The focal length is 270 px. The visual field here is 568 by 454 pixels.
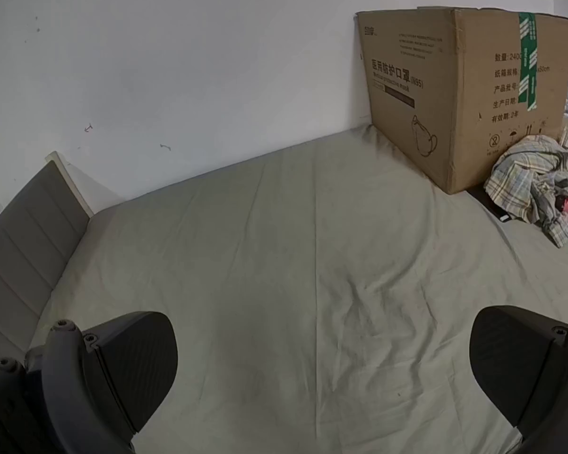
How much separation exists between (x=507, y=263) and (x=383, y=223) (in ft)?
1.069

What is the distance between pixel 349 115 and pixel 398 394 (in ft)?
3.492

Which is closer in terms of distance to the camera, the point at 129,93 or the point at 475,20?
the point at 475,20

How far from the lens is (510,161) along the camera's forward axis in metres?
0.510

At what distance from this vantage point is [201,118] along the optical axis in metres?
1.034

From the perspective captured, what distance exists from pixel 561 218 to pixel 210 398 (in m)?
0.879

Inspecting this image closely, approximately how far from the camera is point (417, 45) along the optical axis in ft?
1.724

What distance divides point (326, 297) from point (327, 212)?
0.912 ft

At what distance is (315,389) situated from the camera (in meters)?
0.428

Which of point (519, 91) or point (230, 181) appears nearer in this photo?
point (519, 91)

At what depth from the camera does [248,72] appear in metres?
0.932

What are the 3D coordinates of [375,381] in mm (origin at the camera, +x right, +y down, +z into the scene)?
(144, 275, 405)

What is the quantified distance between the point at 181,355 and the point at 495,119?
3.125ft

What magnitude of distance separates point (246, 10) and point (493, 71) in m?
0.864

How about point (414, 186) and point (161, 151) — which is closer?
point (414, 186)

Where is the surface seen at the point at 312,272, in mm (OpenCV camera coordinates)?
(63, 107, 616)

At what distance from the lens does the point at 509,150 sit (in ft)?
1.768

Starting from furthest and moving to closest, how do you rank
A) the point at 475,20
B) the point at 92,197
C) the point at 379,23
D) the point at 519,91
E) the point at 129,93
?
the point at 92,197, the point at 129,93, the point at 379,23, the point at 519,91, the point at 475,20

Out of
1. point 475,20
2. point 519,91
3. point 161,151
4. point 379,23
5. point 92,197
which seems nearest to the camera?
point 475,20

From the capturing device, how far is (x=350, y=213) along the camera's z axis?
2.364 ft

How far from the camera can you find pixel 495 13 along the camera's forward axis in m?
0.325

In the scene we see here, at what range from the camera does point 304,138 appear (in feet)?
3.734

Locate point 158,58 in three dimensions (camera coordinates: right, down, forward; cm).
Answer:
(-52.4, -62.3, 84.9)
